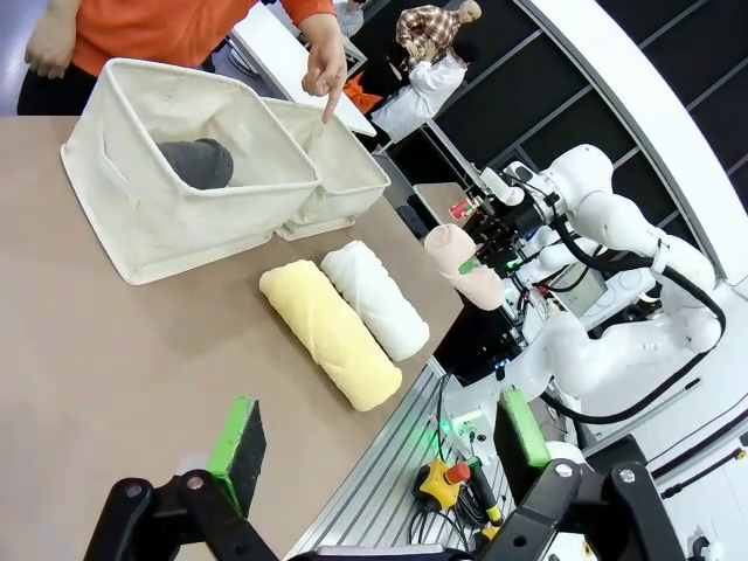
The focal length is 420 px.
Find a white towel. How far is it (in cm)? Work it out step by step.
Location: (352, 268)
Endpoints: (339, 250), (418, 351)
Size in pixels = sqrt((418 - 339)**2 + (351 - 250)**2) = 128 px
Actual size ~ 20.5 cm
Distance = focal length * actual size / size in pixels = 420 * 20.5 / 128 = 67.3 cm
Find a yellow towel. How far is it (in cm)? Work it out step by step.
Location: (325, 324)
Endpoints: (281, 266), (384, 400)
Size in pixels = sqrt((384 - 281)**2 + (400 - 266)**2) = 169 px
Actual size ~ 21.4 cm
Distance = focal length * actual size / size in pixels = 420 * 21.4 / 169 = 53.2 cm
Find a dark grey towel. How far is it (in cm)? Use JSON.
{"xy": [201, 163], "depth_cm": 49.7}
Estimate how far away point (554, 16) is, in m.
3.305
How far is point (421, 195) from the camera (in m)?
1.969
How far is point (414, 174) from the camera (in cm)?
433.8
